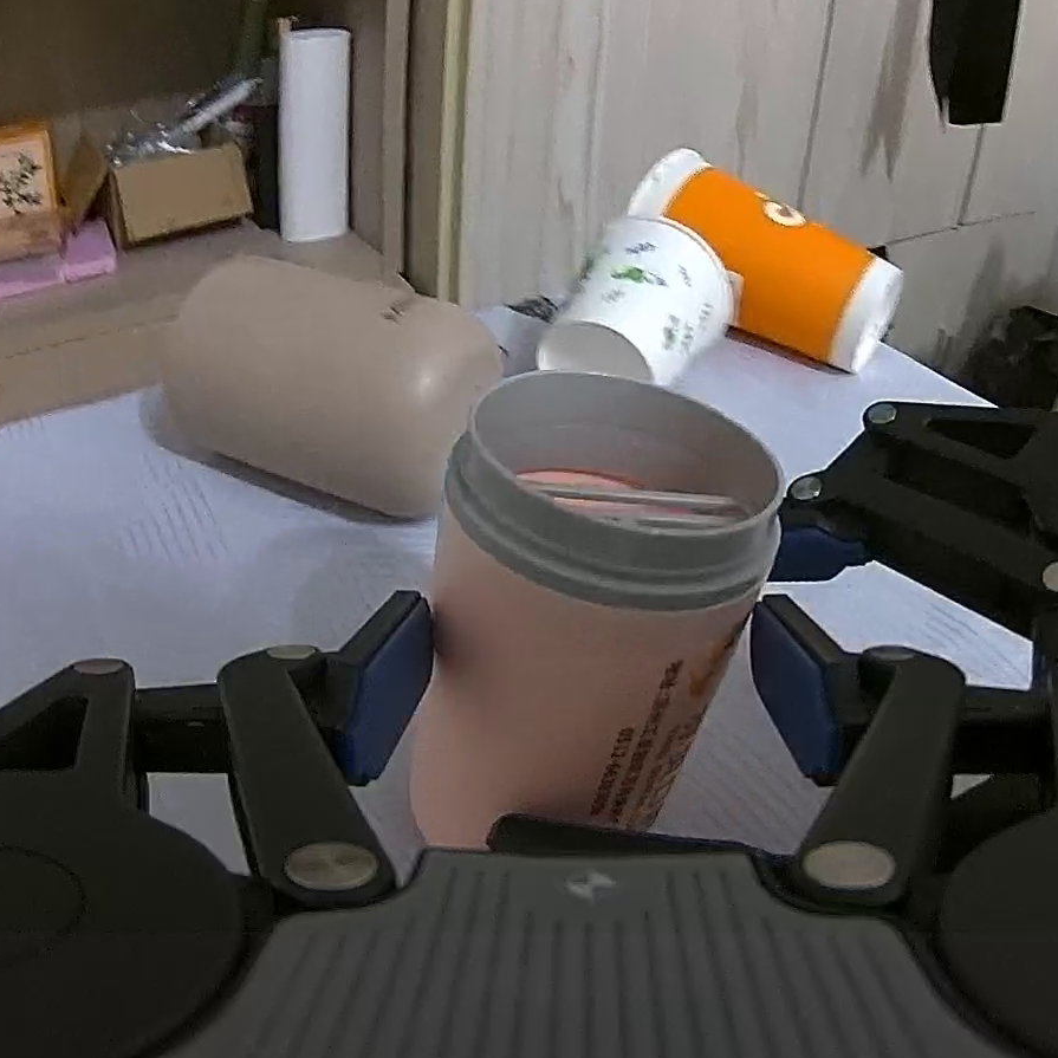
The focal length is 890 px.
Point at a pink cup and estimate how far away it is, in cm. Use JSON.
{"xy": [583, 633], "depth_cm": 13.1}
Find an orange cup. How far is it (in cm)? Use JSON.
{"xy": [819, 296], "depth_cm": 42.0}
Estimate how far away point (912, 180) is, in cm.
96.9
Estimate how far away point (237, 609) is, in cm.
25.9
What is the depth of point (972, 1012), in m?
0.041
